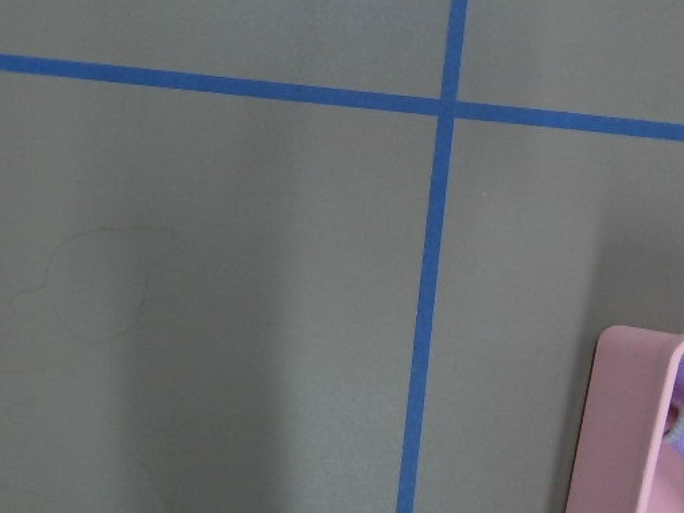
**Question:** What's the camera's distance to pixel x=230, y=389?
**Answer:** 377 mm

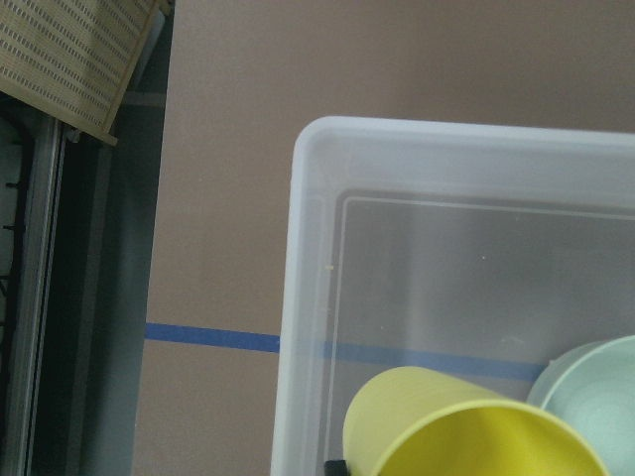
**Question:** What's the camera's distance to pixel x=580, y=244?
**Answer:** 263 mm

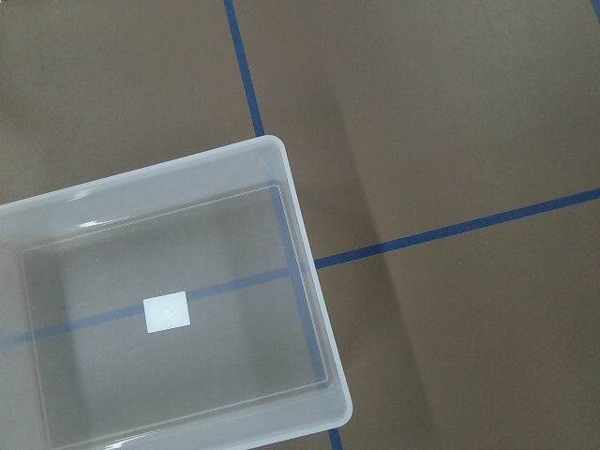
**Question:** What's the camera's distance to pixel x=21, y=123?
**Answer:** 496 mm

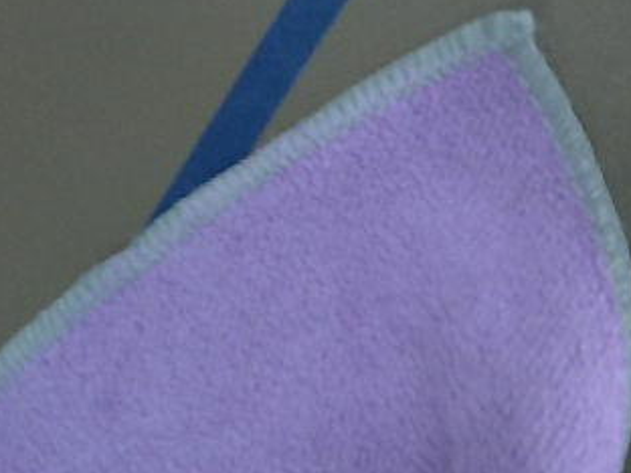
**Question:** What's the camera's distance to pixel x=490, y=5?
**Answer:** 171 mm

